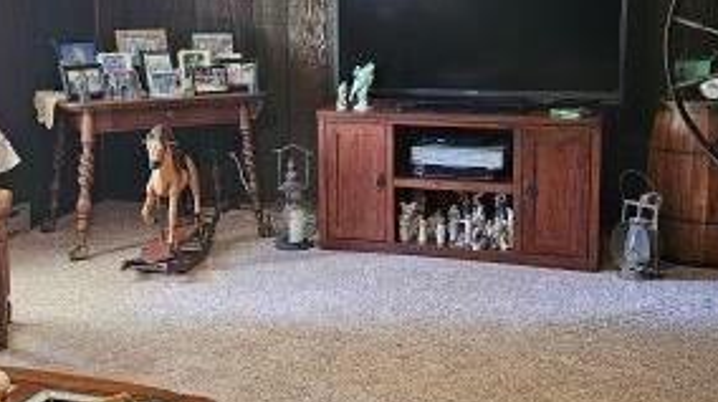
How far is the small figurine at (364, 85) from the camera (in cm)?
463.3
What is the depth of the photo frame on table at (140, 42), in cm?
514.1
